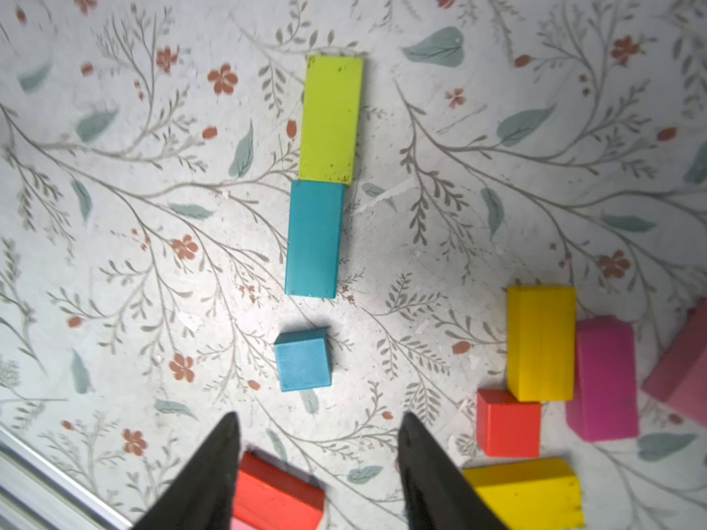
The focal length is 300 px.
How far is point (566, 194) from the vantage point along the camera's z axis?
17.9cm

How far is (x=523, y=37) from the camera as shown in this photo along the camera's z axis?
0.168 m

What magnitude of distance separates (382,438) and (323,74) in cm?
20.3

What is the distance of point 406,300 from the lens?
18.4cm

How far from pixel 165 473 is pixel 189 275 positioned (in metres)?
0.131

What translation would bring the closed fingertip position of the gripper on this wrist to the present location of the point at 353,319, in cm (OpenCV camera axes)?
(0.9, -1.8, 8.8)

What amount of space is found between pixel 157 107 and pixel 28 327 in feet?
0.535

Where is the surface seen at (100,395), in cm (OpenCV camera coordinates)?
(-17.1, 8.2, 18.5)

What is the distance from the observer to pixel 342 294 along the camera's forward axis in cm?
18.2

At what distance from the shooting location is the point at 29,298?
17.5cm

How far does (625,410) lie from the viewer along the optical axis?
0.593ft

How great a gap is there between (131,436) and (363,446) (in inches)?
6.17

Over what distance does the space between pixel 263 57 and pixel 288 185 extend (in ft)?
0.226

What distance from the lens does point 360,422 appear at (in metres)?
0.192

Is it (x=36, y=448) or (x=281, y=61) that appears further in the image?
(x=36, y=448)

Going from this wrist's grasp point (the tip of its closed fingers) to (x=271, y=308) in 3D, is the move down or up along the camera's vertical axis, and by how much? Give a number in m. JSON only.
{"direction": "up", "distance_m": 0.024}

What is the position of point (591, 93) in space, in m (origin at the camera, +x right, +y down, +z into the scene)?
(0.127, -0.086, 0.173)

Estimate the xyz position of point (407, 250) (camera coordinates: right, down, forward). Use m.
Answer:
(0.030, -0.008, 0.180)

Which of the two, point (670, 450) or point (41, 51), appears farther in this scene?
point (670, 450)

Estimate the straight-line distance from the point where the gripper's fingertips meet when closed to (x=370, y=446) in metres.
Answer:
0.117

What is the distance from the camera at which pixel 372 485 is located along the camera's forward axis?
0.651 feet

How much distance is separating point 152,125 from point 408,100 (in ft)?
0.496

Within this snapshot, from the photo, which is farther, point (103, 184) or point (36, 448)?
point (36, 448)

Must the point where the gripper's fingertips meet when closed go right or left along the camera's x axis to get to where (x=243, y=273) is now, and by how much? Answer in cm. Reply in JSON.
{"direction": "left", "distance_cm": 5.9}

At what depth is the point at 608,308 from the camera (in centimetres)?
18.8
